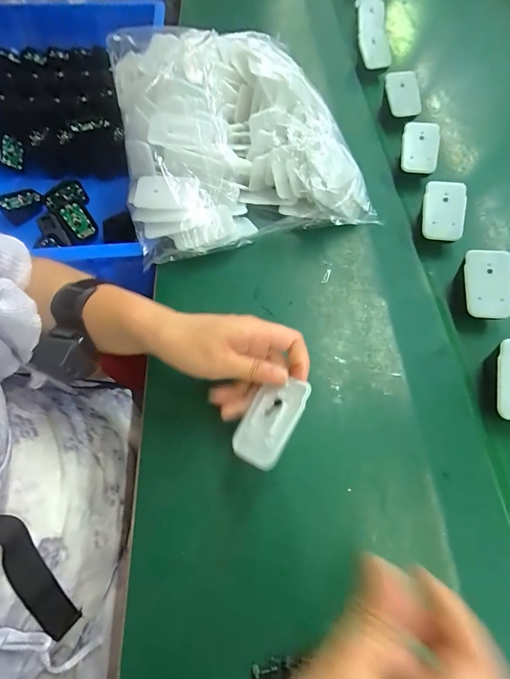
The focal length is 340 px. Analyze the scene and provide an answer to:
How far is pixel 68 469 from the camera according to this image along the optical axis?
0.312m

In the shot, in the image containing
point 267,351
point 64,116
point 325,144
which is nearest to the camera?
point 267,351

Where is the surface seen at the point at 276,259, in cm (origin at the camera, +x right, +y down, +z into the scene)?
(2.5, -9.3, 39.6)

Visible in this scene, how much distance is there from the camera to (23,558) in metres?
0.261

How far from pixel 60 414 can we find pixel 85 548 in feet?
0.419

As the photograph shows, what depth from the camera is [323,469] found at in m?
0.321

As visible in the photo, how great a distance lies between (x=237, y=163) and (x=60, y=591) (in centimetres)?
43.5

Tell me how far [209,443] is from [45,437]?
15.2cm

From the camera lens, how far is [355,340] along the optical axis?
0.337 metres

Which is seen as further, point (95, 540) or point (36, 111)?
point (36, 111)

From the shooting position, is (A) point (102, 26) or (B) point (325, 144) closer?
(B) point (325, 144)

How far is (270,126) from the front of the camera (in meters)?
0.367

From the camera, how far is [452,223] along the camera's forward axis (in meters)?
0.370

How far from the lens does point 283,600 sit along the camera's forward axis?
0.986ft

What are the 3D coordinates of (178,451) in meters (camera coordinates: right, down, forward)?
(-0.076, 0.111, 0.334)

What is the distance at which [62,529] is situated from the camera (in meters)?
0.289

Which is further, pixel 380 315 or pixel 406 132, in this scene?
pixel 406 132

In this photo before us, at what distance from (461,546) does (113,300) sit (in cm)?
36.1

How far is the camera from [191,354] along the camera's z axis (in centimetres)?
24.9

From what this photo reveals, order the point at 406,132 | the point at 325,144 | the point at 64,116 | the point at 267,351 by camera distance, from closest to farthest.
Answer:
the point at 267,351 < the point at 325,144 < the point at 406,132 < the point at 64,116

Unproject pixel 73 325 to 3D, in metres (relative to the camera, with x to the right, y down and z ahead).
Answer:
(-0.160, -0.012, 0.300)

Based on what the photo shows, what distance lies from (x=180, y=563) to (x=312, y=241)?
35.9 cm

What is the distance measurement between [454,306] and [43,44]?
83.1 cm
